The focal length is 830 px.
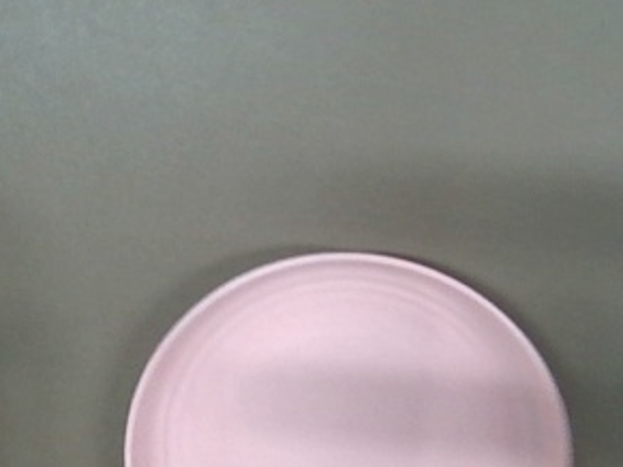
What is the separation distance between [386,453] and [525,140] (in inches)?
6.08

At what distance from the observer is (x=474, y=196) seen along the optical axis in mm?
367

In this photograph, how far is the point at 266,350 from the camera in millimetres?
377

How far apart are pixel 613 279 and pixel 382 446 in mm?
129

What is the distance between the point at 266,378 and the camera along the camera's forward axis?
0.379m

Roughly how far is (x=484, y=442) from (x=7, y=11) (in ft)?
0.932

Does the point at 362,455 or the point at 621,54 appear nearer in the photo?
the point at 621,54

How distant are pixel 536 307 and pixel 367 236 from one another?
83 millimetres

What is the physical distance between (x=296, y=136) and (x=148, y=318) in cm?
10.7

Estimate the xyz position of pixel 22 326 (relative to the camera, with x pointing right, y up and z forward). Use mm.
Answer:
(-135, -43, 381)

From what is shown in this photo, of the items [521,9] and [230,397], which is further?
[230,397]

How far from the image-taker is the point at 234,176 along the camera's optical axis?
0.368m

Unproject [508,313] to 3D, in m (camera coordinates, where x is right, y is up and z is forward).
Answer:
(0.089, -0.037, 0.375)

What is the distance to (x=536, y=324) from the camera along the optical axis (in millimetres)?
375

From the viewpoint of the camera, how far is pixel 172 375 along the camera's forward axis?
14.66 inches

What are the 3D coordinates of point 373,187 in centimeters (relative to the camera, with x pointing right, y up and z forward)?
(2.7, 1.9, 36.8)

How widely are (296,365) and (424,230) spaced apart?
0.084 m

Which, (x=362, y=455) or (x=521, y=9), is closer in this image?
(x=521, y=9)

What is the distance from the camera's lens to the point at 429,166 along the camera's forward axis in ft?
1.200

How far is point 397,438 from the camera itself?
0.382 metres

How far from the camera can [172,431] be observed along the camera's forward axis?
0.378m
